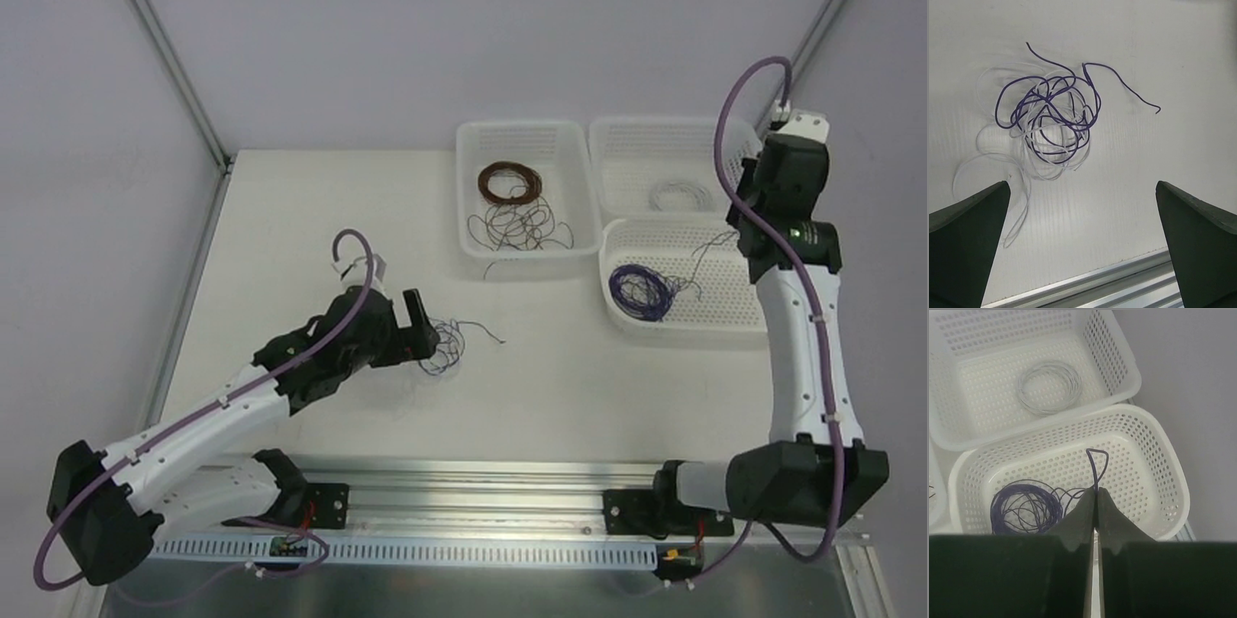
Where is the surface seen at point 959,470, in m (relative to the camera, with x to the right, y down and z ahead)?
(-0.186, 0.010, 0.385)

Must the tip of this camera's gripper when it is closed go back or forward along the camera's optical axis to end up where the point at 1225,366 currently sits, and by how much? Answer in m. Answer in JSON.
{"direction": "forward", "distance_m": 0.158}

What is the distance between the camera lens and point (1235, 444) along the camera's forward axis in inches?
13.05

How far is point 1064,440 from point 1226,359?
0.290 m

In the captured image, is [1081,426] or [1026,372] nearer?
[1081,426]

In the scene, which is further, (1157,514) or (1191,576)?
(1157,514)

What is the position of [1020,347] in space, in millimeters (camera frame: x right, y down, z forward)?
(-135, -252, 550)

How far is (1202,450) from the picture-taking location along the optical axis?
40.1cm

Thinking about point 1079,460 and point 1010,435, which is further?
point 1079,460

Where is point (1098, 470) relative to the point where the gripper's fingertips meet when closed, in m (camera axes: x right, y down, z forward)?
(0.024, -0.006, 0.337)

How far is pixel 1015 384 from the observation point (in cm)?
52.7

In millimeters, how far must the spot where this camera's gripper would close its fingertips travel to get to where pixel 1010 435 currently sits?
282

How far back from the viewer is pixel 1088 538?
0.077m

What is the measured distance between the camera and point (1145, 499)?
47.8 centimetres

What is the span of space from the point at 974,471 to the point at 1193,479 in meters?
0.384

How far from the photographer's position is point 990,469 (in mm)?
456

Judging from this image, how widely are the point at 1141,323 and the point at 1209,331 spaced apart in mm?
169

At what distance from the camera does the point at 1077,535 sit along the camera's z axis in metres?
0.079

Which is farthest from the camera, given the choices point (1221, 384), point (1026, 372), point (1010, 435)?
point (1026, 372)

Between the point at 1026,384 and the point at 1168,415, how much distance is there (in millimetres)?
293

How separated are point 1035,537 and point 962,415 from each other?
499 millimetres

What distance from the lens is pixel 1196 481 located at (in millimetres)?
445

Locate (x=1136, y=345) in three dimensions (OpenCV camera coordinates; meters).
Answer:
(0.105, -0.234, 0.490)

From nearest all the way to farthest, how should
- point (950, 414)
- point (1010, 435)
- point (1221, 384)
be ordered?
point (1221, 384) < point (1010, 435) < point (950, 414)

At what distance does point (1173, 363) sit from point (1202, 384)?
0.238 ft

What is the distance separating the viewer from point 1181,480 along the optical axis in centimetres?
40.8

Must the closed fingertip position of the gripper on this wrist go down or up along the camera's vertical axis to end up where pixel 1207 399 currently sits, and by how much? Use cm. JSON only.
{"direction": "up", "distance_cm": 11.4}
